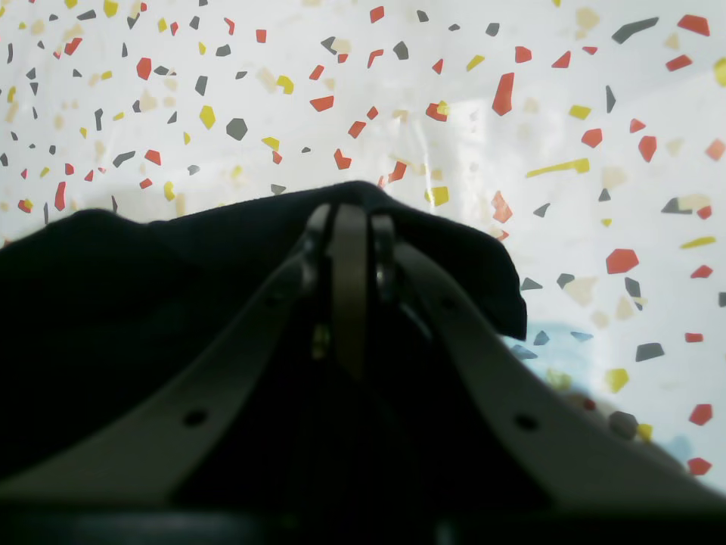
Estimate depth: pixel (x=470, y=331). 3.1 inches.
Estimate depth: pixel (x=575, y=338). 8.3 inches.
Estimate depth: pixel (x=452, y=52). 8.7 inches.
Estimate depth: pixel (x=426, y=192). 9.0 inches.
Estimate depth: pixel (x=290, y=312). 3.2 inches.
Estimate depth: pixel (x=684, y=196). 7.7 inches.
